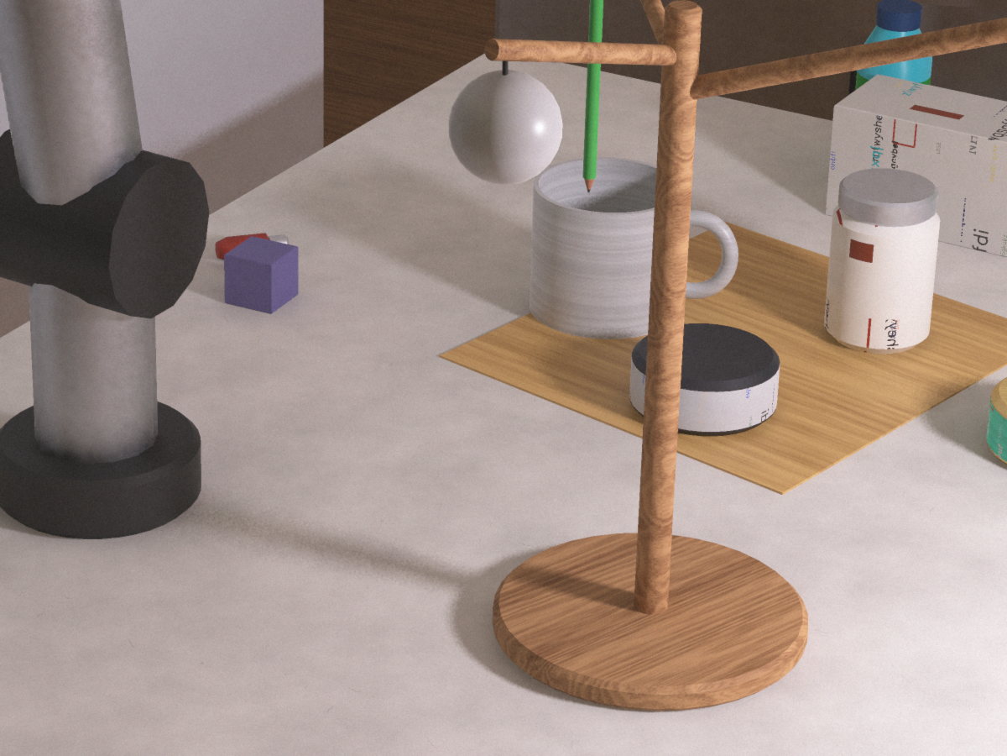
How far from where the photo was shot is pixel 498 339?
186.7 centimetres

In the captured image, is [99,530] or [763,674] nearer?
[763,674]

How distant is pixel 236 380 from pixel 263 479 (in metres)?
0.12

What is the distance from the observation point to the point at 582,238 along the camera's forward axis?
6.058 ft

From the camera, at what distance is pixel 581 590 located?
5.159 feet

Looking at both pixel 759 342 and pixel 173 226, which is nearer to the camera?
pixel 173 226

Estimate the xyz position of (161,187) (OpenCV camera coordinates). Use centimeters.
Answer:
(-17.4, -9.7, 158.0)

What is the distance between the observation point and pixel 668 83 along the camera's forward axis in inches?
56.34

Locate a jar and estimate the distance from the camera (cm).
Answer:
(882, 260), 183.1 cm

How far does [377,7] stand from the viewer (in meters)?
4.96

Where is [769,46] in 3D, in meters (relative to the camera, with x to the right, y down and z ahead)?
(0.285, -0.354, 3.312)

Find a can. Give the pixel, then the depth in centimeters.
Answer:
[717, 380], 174.5 centimeters

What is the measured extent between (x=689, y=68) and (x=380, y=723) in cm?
34.3

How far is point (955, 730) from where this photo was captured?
148.9cm

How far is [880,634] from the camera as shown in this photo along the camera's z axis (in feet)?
5.14

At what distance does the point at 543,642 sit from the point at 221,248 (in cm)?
51.8

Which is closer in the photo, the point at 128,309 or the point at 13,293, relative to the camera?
the point at 128,309

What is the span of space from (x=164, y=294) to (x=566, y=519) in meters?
0.25

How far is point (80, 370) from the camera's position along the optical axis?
161.3 centimetres
